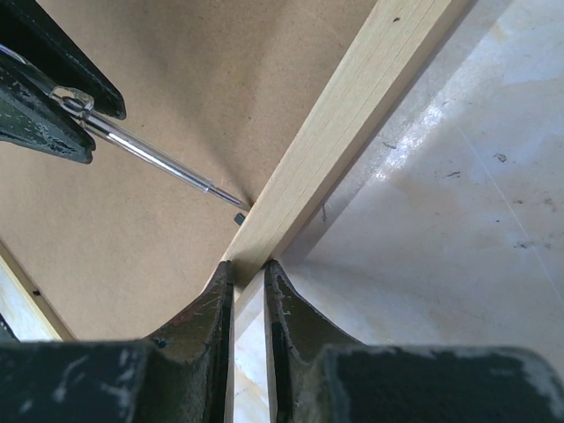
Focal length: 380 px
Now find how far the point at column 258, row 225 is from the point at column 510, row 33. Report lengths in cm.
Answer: 8.8
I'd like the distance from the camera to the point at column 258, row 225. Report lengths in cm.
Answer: 13.3
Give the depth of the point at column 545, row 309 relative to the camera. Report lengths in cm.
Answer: 10.6
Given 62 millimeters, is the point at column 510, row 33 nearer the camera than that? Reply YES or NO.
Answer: NO
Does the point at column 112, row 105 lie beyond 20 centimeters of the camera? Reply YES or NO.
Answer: NO
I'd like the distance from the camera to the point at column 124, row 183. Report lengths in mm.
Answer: 182
